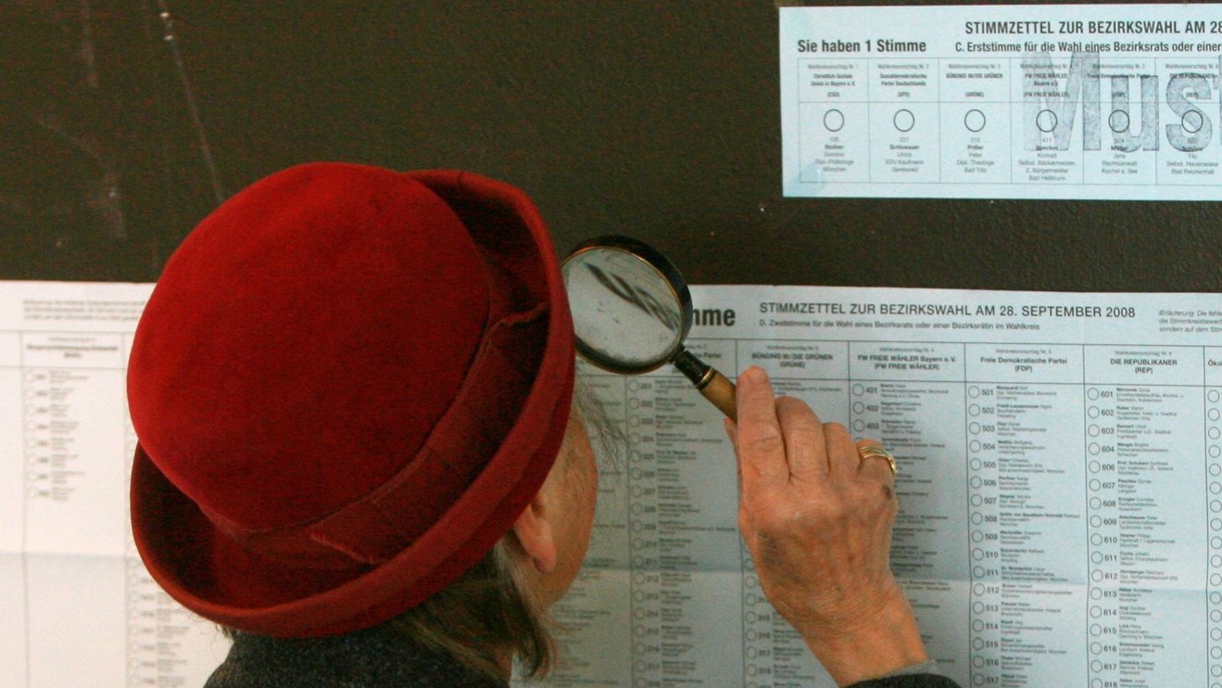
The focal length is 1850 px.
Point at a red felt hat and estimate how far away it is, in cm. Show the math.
Position in the image: (345, 396)
Endpoints: (189, 608), (497, 183)
Apparent span = sqrt((497 - 189)**2 + (608 - 183)**2) = 525 px
Actual span ~ 23.8 cm
Distance = focal length * actual span / apparent span = 1850 * 23.8 / 525 = 83.9 cm
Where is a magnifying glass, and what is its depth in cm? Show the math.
Position in the image: (635, 314)
Endpoints: (576, 248), (734, 416)
Apparent span = sqrt((734 - 576)**2 + (416 - 248)**2) = 231 px
Actual span ~ 13.1 cm
Distance = focal length * actual span / apparent span = 1850 * 13.1 / 231 = 104.9 cm
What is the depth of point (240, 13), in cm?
114.8
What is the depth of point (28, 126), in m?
1.18
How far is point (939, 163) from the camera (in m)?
1.08
